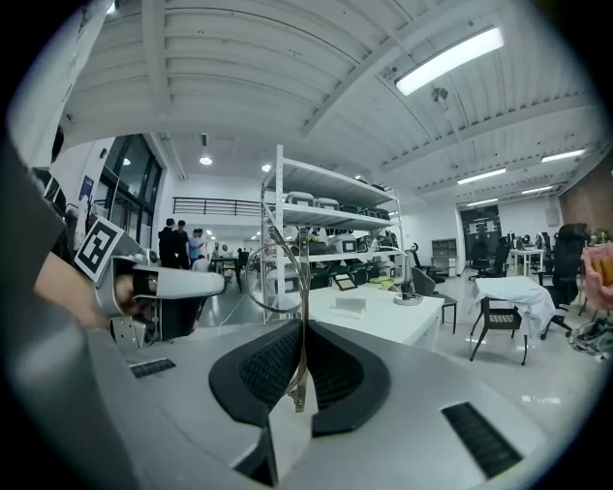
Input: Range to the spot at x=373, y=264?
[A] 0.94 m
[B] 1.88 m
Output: [B]
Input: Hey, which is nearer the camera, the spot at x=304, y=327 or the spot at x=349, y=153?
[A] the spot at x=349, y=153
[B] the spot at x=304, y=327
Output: [B]
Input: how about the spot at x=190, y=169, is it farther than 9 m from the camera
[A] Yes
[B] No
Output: [B]
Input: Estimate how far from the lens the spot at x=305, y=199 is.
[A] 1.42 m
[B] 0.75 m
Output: [A]
